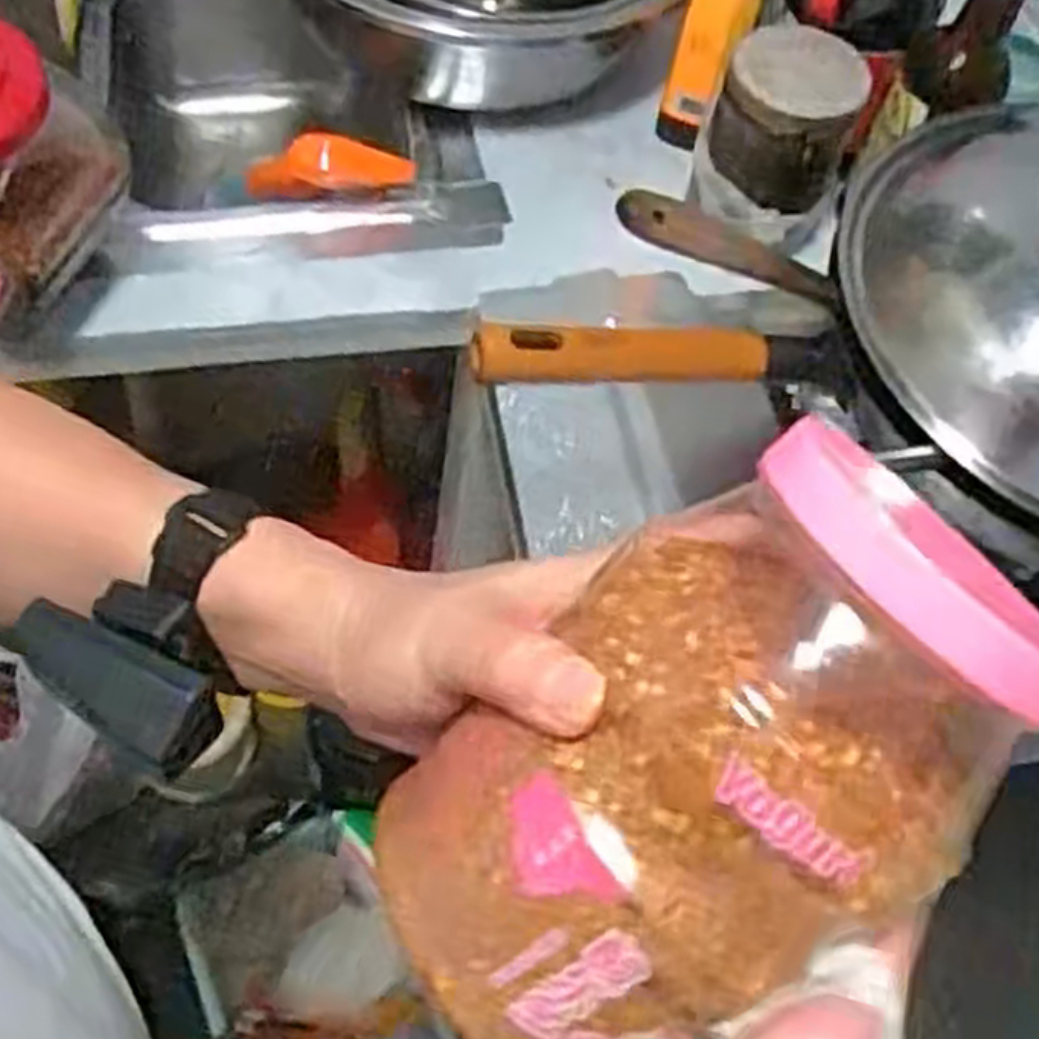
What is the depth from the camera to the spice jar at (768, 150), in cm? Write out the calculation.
Opposite edges: (832, 33), (748, 235)
Actual size across the view ≈ 15.8 cm
Apparent size = √((832 - 748)² + (235 - 33)²) = 219 px
Focal length ≈ 1160 px
Depth = focal length · actual size / apparent size = 1160 · 15.8 / 219 = 83.7 cm
